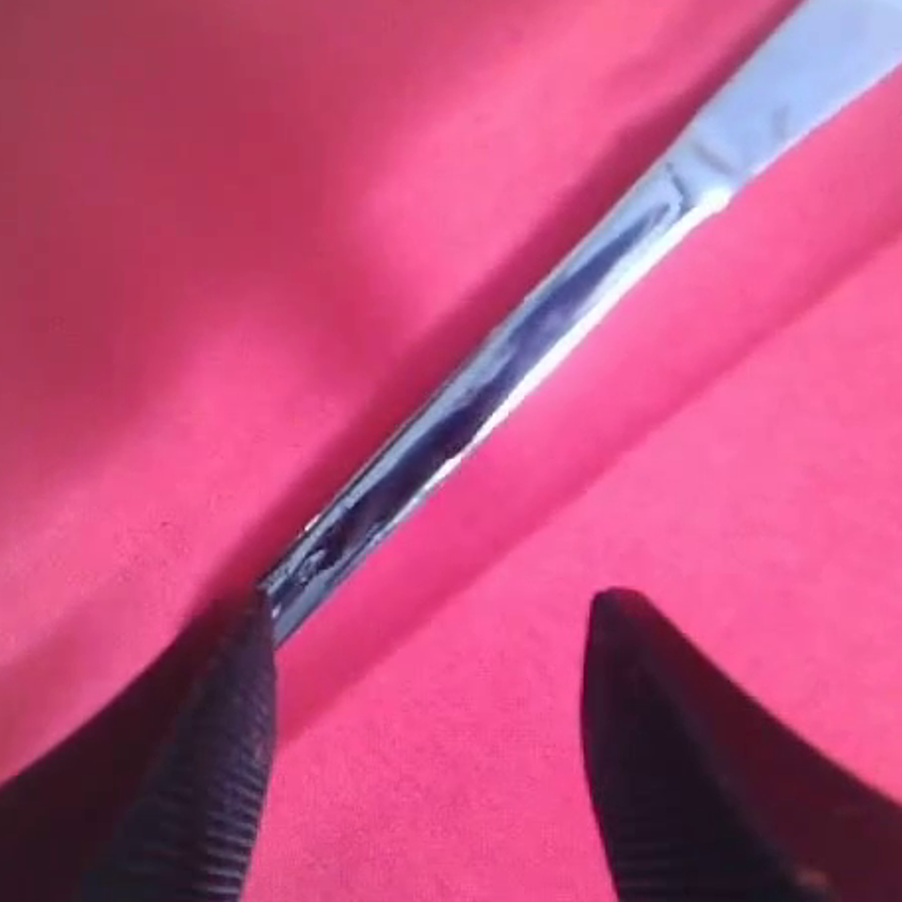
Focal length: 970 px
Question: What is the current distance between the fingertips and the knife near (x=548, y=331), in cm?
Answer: 5.0 centimetres away.

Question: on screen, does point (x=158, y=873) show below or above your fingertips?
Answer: In the picture, point (x=158, y=873) is below the fingertips.

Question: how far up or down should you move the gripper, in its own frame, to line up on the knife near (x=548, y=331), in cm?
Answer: Shift 3.2 centimetres up.

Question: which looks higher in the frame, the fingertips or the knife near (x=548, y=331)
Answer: The knife near (x=548, y=331) is higher in the frame.

